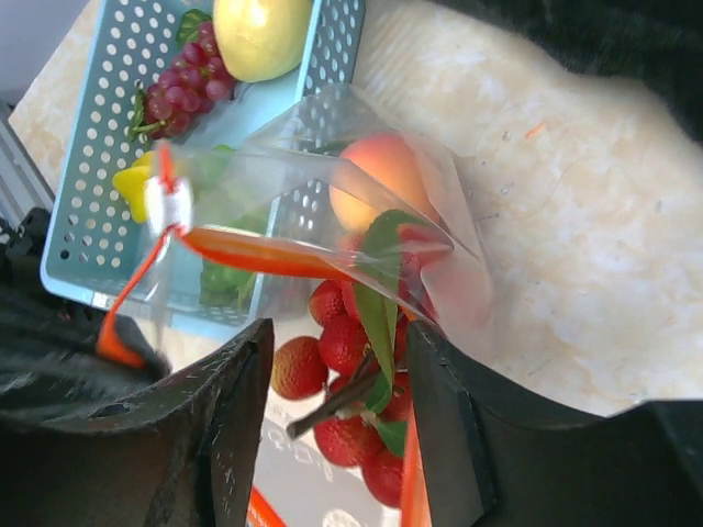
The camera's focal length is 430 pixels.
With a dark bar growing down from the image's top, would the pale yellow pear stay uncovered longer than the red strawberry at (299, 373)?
No
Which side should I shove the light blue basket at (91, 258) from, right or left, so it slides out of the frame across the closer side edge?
Right
